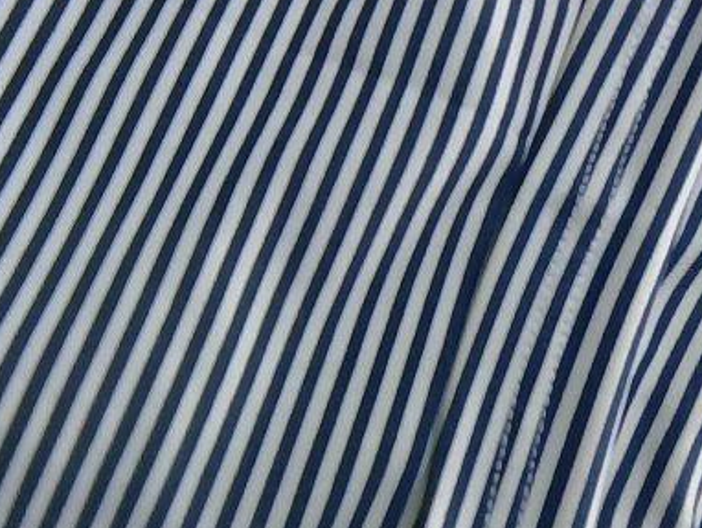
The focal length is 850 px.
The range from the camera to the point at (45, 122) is 17.1 centimetres.
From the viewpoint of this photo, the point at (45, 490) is 16.7 centimetres away.
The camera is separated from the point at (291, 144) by 17.8 centimetres.
